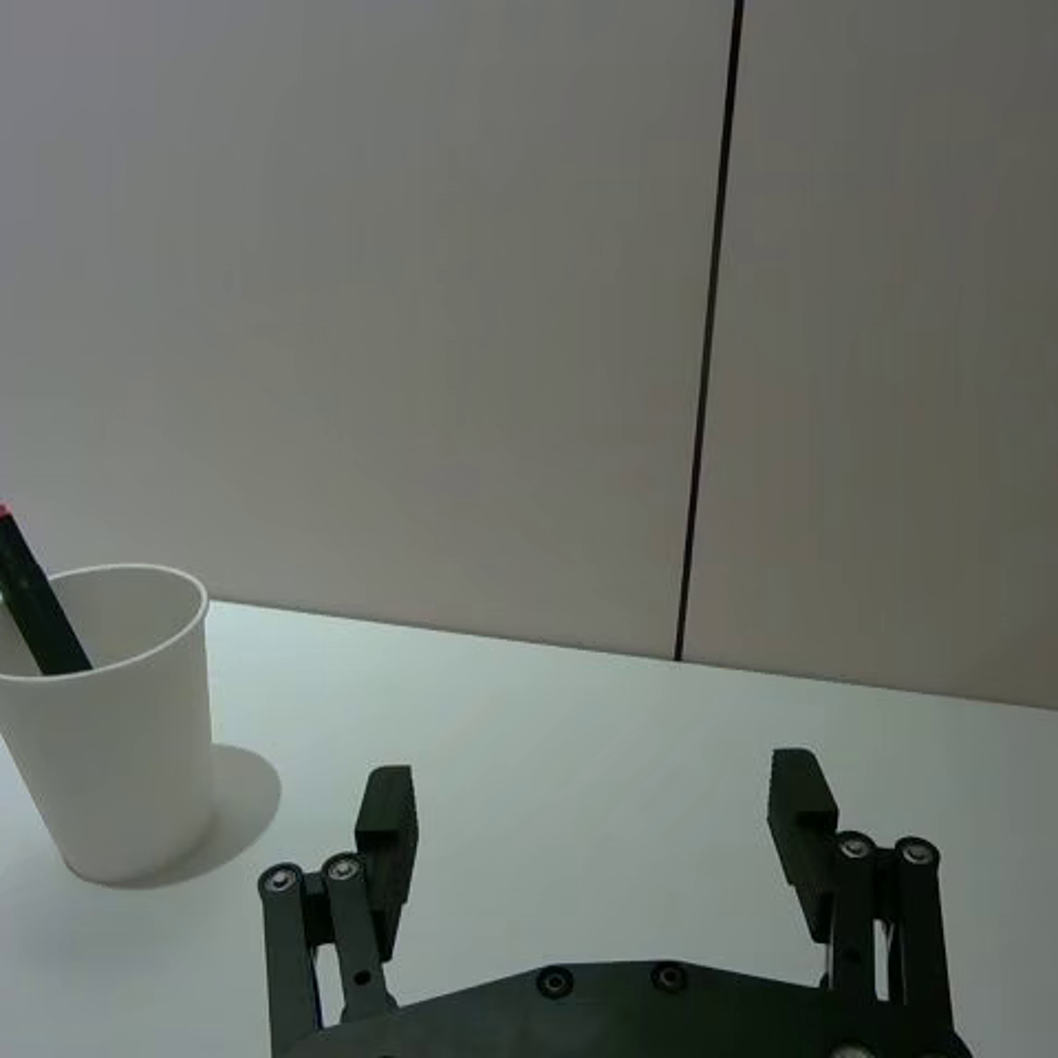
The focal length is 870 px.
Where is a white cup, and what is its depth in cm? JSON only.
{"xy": [109, 743], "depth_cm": 32.5}
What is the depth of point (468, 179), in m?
0.43
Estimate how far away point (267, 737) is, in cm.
45.2
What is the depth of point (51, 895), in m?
0.36
